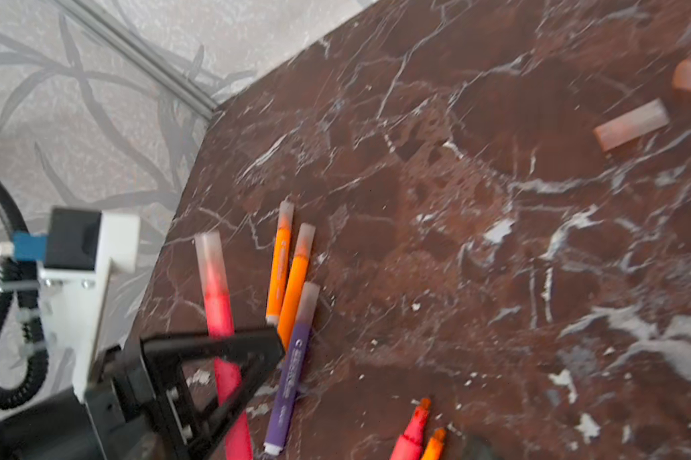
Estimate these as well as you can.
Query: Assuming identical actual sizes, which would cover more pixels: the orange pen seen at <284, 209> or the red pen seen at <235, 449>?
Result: The red pen.
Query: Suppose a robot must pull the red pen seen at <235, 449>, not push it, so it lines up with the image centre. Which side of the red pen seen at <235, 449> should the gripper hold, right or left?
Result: Right.
